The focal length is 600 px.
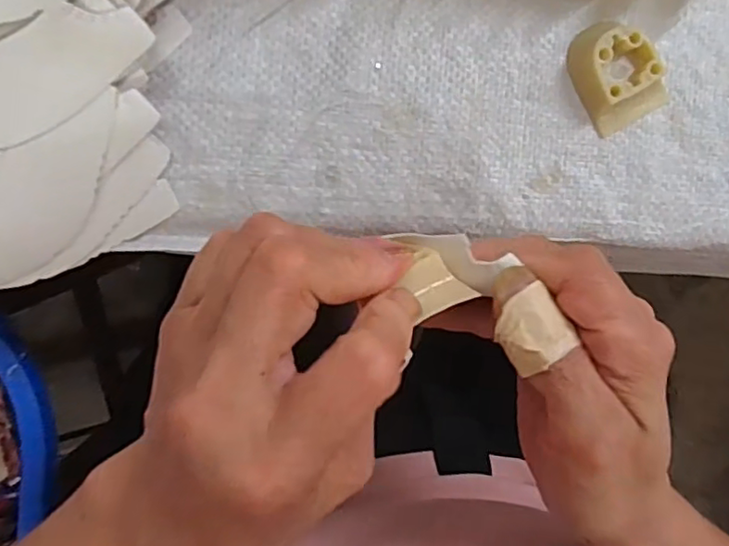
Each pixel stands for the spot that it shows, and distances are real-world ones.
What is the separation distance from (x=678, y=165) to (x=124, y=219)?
242 mm

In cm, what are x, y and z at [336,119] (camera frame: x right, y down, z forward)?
(-1.0, -6.5, 25.8)

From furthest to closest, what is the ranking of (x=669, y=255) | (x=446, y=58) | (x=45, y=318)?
(x=45, y=318)
(x=669, y=255)
(x=446, y=58)

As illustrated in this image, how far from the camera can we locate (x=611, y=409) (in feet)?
0.570

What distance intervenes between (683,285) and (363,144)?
3.128ft

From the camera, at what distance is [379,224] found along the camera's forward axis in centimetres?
26.5

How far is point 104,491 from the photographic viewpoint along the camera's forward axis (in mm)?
214

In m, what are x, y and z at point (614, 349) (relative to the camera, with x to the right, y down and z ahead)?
(0.076, 0.023, 0.175)

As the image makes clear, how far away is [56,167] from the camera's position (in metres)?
0.243

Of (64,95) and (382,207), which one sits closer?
(64,95)

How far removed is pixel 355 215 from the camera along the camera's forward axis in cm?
26.3

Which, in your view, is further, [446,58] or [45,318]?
[45,318]

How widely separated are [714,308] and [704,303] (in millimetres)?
22

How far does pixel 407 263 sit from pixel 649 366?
3.19 inches

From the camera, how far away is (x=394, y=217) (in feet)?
0.867

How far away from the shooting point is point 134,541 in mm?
202

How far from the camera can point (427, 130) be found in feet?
0.848

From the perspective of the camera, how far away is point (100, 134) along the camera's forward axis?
0.243 m

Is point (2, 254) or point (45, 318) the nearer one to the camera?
point (2, 254)

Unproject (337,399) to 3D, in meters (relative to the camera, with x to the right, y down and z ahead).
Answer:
(-0.005, 0.030, 0.151)

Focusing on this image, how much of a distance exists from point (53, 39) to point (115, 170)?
50mm

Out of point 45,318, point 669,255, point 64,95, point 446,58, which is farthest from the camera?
point 45,318

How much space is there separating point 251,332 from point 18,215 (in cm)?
13.6
